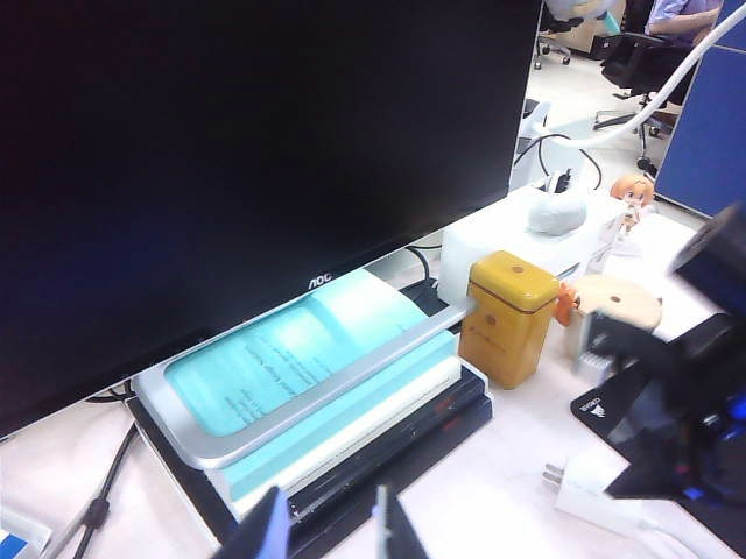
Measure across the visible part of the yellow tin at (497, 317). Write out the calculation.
Actual size ≈ 8.2 cm
Opposite edges: (470, 309), (545, 332)
Apparent size = √((545 - 470)² + (332 - 309)²) = 78 px
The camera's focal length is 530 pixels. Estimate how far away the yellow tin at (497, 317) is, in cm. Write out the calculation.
Distance = focal length × actual size / apparent size = 530 × 8.2 / 78 = 55.7 cm
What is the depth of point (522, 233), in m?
0.619
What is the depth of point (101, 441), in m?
0.523
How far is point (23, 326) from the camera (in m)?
0.294
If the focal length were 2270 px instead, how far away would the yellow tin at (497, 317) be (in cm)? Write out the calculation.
Distance = focal length × actual size / apparent size = 2270 × 8.2 / 78 = 238.6 cm
